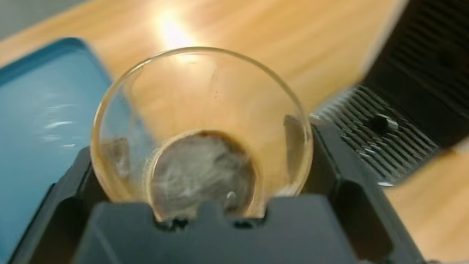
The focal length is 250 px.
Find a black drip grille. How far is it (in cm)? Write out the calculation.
Position in the image: (385, 139)
Edge pixels: (341, 93), (414, 171)
Apparent size = sqrt((414 - 341)^2 + (171 - 93)^2) = 107 px
Real size ≈ 7.9 cm
Distance from the camera = focal length * real size / apparent size = 250 * 7.9 / 107 = 18.5 cm
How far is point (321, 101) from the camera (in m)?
0.245
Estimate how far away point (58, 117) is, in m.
0.266
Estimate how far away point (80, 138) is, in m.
0.252
